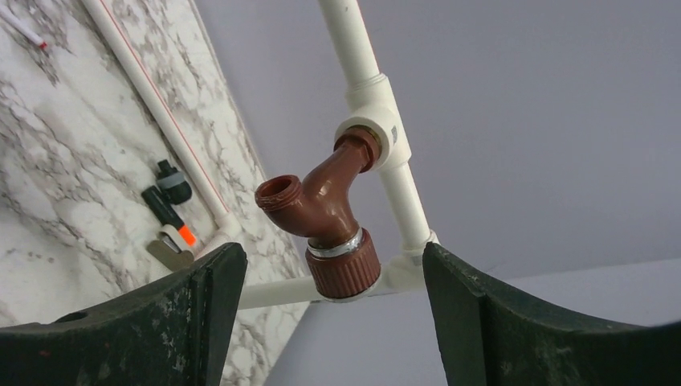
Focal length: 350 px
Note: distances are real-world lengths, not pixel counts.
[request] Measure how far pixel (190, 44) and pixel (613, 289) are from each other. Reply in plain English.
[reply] Just about 87.0 cm.
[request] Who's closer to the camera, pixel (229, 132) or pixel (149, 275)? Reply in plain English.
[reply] Pixel (149, 275), it seems.
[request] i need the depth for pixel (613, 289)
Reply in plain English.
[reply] It's about 59.2 cm away.
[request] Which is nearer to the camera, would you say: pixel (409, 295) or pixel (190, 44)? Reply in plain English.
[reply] Pixel (190, 44) is the nearer one.
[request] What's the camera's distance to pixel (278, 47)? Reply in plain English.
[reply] Depth: 66.4 cm.
